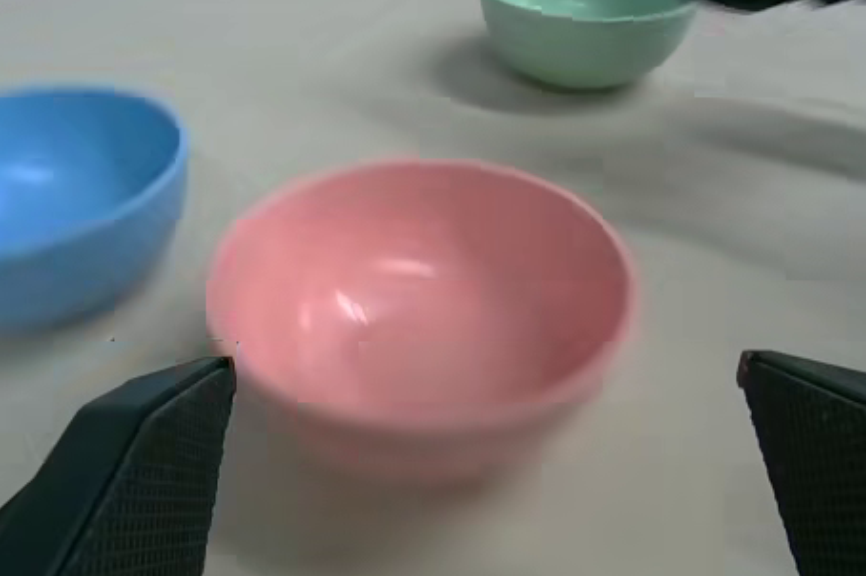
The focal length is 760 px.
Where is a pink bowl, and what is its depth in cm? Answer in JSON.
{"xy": [422, 300], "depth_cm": 28.6}
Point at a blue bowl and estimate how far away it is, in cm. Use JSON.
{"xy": [2, 197], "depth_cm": 33.0}
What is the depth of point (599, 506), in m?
0.222
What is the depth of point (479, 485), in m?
0.229
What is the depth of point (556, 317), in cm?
26.8
